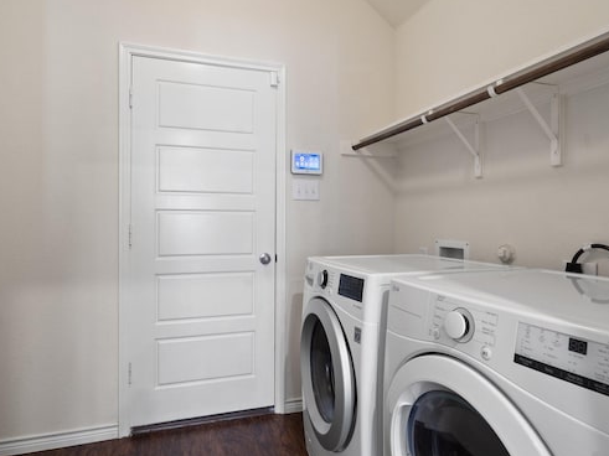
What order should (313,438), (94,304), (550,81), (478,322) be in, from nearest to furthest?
(478,322) → (550,81) → (313,438) → (94,304)

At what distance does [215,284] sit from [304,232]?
60cm

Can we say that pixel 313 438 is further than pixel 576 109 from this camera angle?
Yes

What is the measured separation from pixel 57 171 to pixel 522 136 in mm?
2147

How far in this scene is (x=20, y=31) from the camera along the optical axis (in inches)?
65.9

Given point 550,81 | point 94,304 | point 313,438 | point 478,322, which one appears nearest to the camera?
point 478,322

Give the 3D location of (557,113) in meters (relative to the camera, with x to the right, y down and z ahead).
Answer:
(0.94, -0.43, 1.33)

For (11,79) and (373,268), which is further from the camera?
(11,79)

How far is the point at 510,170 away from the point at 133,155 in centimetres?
182

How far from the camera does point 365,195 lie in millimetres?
2302

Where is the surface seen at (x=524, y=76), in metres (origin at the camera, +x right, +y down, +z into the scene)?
(0.71, -0.50, 1.16)

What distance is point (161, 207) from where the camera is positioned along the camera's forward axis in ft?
6.24

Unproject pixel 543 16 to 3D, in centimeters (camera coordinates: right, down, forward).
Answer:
(94, -83, 139)

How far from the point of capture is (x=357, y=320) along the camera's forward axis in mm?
1170

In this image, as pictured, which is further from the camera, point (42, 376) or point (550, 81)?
point (42, 376)

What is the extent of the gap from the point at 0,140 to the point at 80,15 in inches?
28.7

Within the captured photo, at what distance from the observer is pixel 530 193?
147 cm

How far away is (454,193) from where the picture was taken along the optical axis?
187cm

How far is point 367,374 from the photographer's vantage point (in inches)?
44.5

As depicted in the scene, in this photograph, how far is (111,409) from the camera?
72.4 inches

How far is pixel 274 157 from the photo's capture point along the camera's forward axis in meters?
2.10

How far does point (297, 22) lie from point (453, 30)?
891mm

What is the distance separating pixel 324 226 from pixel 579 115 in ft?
4.36
